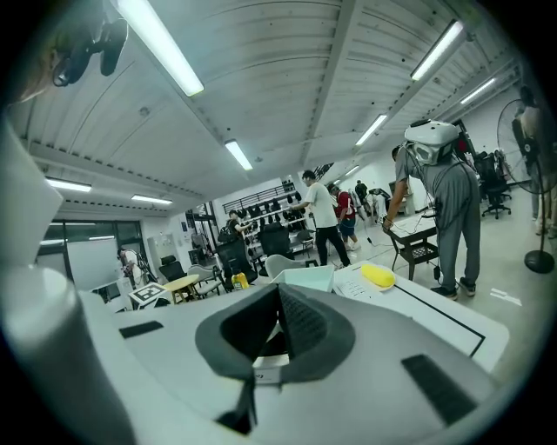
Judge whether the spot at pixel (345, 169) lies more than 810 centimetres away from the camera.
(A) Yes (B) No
B

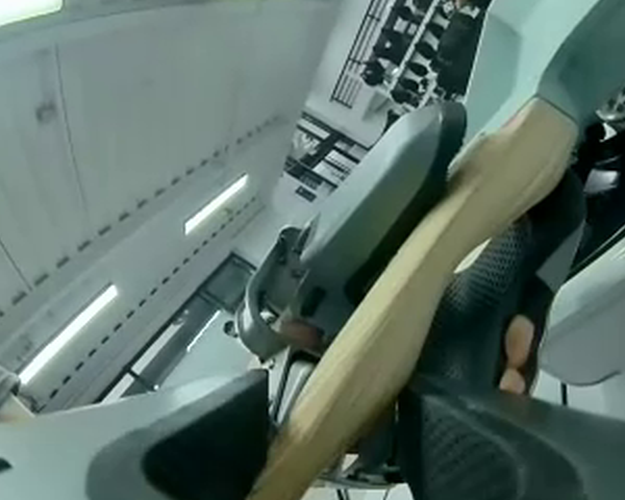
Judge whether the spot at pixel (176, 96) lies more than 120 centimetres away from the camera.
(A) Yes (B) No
A

